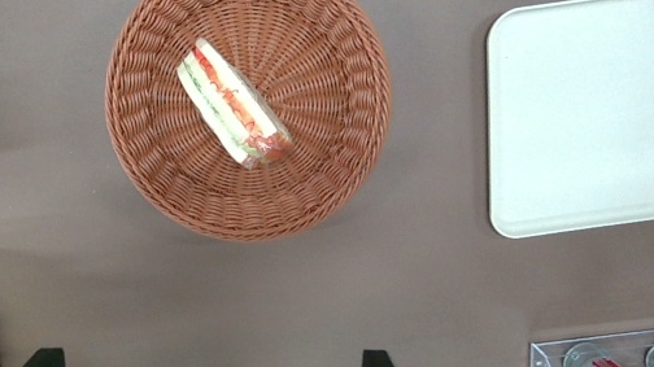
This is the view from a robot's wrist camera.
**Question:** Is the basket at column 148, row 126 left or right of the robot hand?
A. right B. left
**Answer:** B. left

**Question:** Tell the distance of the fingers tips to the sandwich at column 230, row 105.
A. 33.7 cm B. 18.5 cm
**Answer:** A. 33.7 cm

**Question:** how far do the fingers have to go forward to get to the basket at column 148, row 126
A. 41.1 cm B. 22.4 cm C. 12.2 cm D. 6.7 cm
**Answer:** A. 41.1 cm

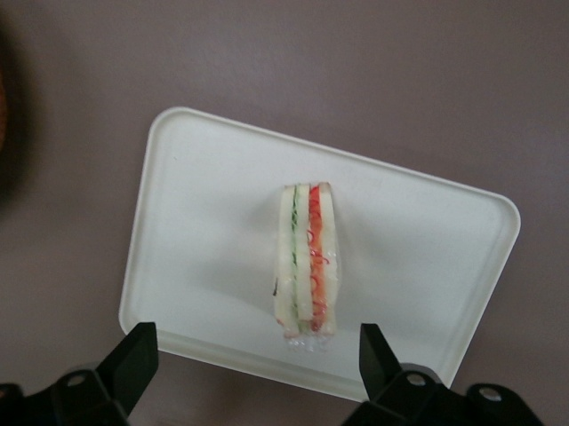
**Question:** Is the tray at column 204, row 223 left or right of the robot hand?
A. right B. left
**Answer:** B. left

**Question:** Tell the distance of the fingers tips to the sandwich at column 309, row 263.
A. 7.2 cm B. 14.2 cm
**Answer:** B. 14.2 cm

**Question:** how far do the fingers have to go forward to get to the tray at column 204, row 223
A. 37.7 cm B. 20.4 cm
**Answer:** B. 20.4 cm

